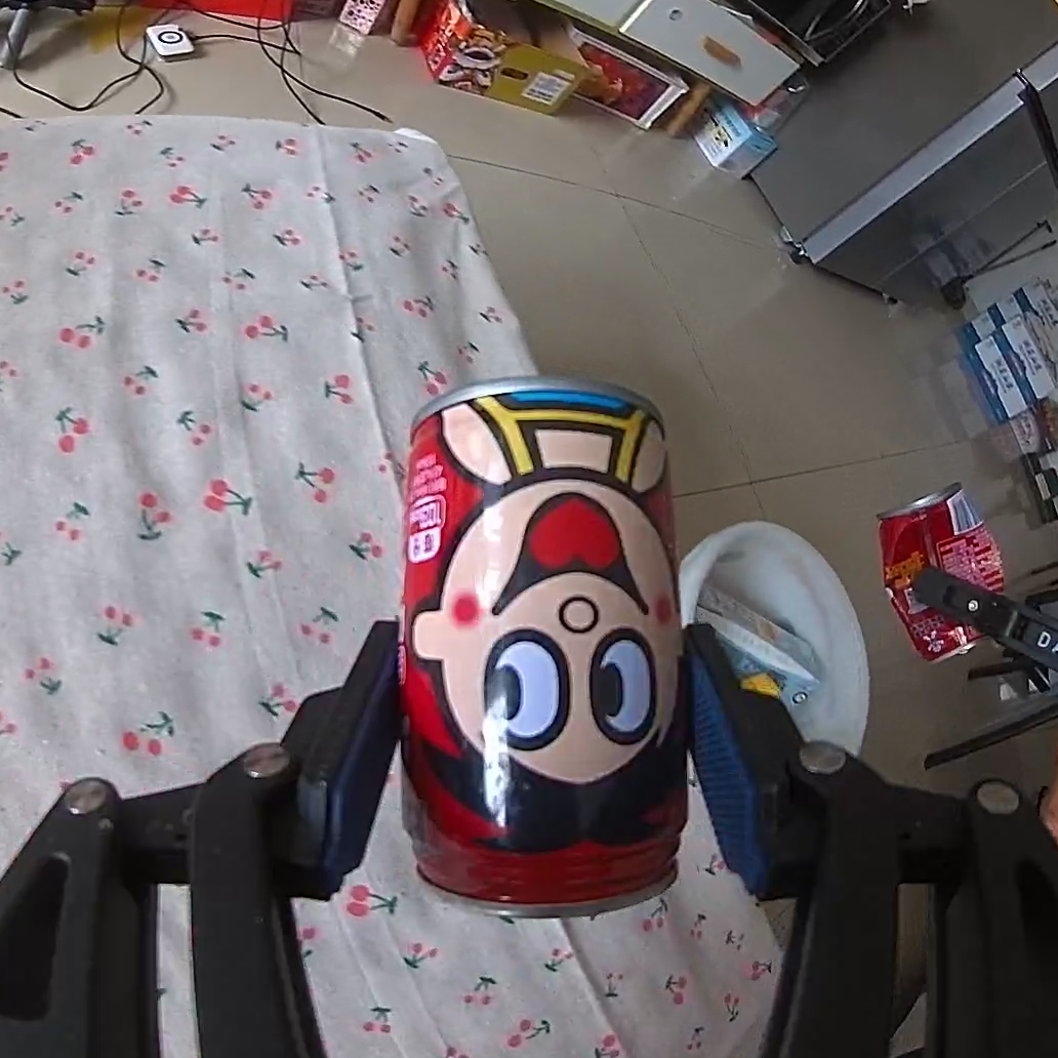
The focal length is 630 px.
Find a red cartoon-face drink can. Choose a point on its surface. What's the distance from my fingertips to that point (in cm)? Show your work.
Where the fingertips would meet: pixel (538, 645), depth ~ 13.1 cm
Red cartoon-face drink can: pixel (540, 620), depth ~ 8.9 cm
Forward = object depth - fingertip depth = 8.9 - 13.1 = -4.2 cm
Right of the fingertips ~ 0.0 cm
Down from the fingertips ~ -1.5 cm
Distance = sqrt(forward**2 + right**2 + down**2) = sqrt((-4.2)**2 + 0.0**2 + (-1.5)**2) = 4.5 cm
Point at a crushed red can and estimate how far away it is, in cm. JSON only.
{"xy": [944, 532], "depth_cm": 25.6}
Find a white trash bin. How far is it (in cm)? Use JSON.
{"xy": [762, 564], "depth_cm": 42.1}
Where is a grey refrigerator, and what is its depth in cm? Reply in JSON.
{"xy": [978, 111], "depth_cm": 99.2}
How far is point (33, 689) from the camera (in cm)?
14.2
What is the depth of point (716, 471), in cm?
90.4
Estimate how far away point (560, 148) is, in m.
1.065
